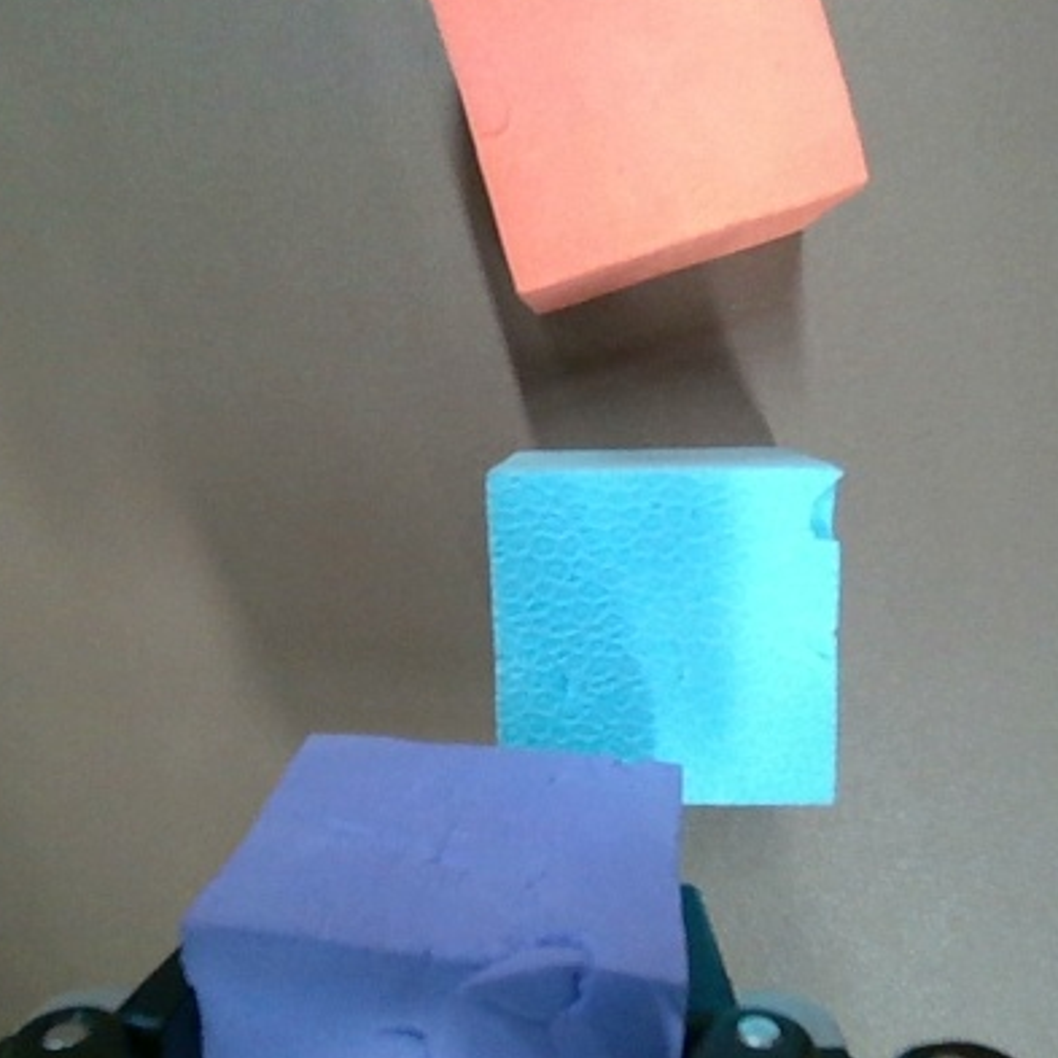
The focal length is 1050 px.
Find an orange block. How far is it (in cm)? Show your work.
Position in the image: (647, 76)
Edge pixels: (470, 116), (821, 12)
Apparent size = √((821 - 470)² + (116 - 12)²) = 366 px
Physical size ≈ 5.7 cm
Distance from the camera = focal length · physical size / apparent size = 1050 · 5.7 / 366 = 16.4 cm
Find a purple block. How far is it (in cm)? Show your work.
Position in the image: (440, 951)
Edge pixels: (189, 971), (685, 971)
Apparent size = 685 - 189 = 496 px
Physical size ≈ 5.8 cm
Distance from the camera = focal length · physical size / apparent size = 1050 · 5.8 / 496 = 12.3 cm
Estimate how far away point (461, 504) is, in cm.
23.7
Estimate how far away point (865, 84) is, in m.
0.216
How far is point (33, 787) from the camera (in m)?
0.257
